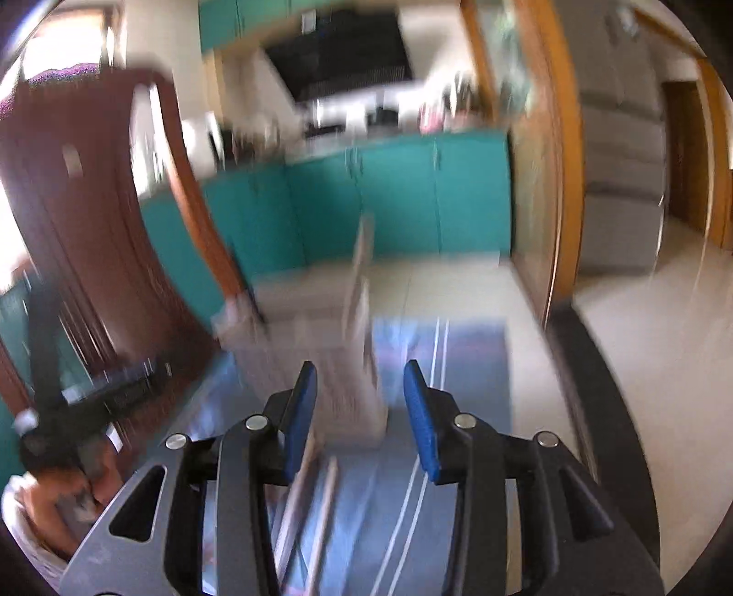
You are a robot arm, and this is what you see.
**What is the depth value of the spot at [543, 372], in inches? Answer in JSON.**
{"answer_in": 31.6}

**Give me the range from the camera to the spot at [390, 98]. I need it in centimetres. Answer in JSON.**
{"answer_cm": 155.5}

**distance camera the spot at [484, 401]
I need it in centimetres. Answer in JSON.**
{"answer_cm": 28.2}

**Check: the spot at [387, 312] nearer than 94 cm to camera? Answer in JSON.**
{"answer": false}

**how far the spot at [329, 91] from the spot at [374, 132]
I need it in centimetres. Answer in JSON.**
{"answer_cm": 48.6}

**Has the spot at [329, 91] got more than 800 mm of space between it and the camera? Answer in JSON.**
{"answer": true}

